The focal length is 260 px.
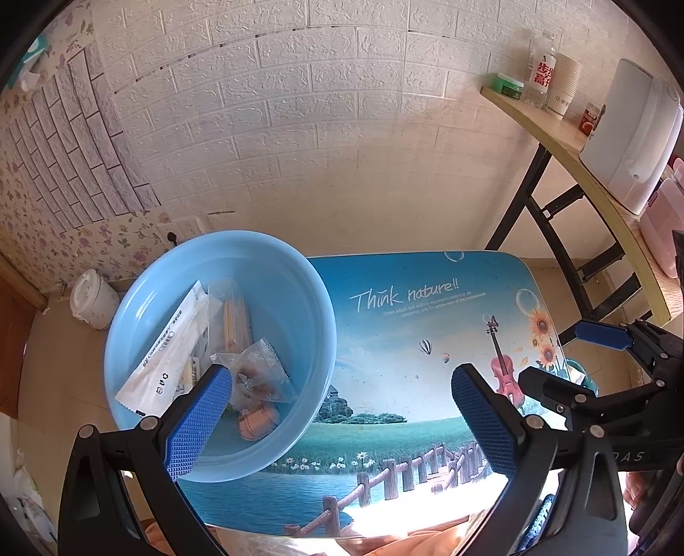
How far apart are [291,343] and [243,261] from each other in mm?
108

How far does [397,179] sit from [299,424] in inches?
25.60

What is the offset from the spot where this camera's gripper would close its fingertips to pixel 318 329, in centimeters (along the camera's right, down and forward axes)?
(-1.9, -0.2, 8.2)

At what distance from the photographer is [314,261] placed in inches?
14.57

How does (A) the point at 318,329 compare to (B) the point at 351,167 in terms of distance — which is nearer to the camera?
(A) the point at 318,329

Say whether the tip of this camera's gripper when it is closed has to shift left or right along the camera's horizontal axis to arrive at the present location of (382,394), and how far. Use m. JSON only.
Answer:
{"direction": "right", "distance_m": 0.045}

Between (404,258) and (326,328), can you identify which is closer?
(326,328)

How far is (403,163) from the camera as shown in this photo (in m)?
0.61

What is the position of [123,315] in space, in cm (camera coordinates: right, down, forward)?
(-24.6, 2.9, 22.0)

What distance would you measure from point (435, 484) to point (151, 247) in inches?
41.81

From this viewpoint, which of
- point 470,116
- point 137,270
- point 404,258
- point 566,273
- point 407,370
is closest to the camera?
point 407,370

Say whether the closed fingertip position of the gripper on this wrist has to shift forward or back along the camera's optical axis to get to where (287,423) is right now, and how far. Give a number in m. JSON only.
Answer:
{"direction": "forward", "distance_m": 0.043}

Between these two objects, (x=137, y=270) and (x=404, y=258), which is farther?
(x=137, y=270)

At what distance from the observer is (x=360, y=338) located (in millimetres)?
307

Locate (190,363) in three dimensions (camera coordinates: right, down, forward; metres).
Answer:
(-0.160, 0.077, 0.238)

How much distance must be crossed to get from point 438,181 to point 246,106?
53.3 cm

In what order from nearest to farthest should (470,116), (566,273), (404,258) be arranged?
(404,258) < (566,273) < (470,116)

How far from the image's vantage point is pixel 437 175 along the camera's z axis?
642 mm

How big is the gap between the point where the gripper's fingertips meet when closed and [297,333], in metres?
0.15

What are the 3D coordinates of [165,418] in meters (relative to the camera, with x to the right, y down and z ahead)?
(-0.061, 0.045, 0.068)

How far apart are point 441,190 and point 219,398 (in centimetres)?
75.5

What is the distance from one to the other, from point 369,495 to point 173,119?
30.46 inches

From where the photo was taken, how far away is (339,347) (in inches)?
11.80

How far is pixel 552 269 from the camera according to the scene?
3.426 feet

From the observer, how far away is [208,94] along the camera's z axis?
0.40 meters

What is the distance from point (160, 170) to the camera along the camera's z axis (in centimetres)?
53.7

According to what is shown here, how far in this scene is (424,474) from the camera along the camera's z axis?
21.7 cm
